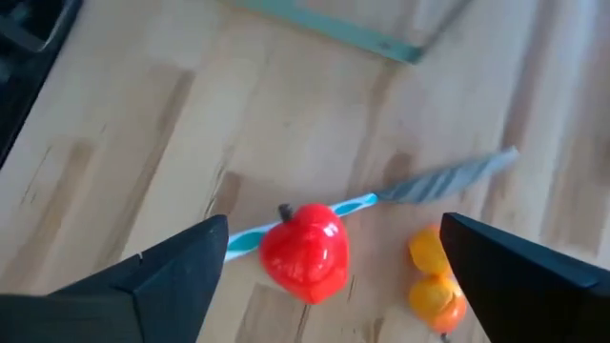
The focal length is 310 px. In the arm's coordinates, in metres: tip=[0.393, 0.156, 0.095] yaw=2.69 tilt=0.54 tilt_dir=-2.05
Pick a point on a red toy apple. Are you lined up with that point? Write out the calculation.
Red toy apple: at (305, 250)
Going straight down, the gripper lands at: (326, 225)
Offset right in the image: about -0.013 m
Offset up in the image: about -0.014 m
Image right, in the arm's axes = (cos(yaw), sin(yaw)) = (cos(2.69), sin(2.69)) = (-0.900, 0.436)
Image up, in the arm's axes = (-sin(yaw), cos(yaw)) = (-0.436, -0.900)
Move = offset right * image right + offset up * image up = -0.013 * (-0.900, 0.436) + (-0.014) * (-0.436, -0.900) = (0.018, 0.007) m
New position = tip + move = (0.393, 0.156) + (0.018, 0.007) = (0.411, 0.163) m
Distance to move = sqrt(0.018^2 + 0.007^2) = 0.019 m
Lined up (within 0.02 m)? 0.019 < 0.02, so yes
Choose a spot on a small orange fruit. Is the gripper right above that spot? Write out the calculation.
Small orange fruit: at (434, 280)
Going straight down, the gripper lands at: (326, 225)
Offset right in the image: about 0.065 m
Offset up in the image: about -0.033 m
Image right, in the arm's axes = (cos(yaw), sin(yaw)) = (cos(2.69), sin(2.69)) = (-0.900, 0.436)
Image up, in the arm's axes = (-sin(yaw), cos(yaw)) = (-0.436, -0.900)
Move = offset right * image right + offset up * image up = 0.065 * (-0.900, 0.436) + (-0.033) * (-0.436, -0.900) = (-0.044, 0.058) m
New position = tip + move = (0.393, 0.156) + (-0.044, 0.058) = (0.349, 0.214) m
Distance to move = sqrt((-0.044)^2 + 0.058^2) = 0.073 m
Lined up (within 0.02 m)? 0.073 >= 0.02, so no
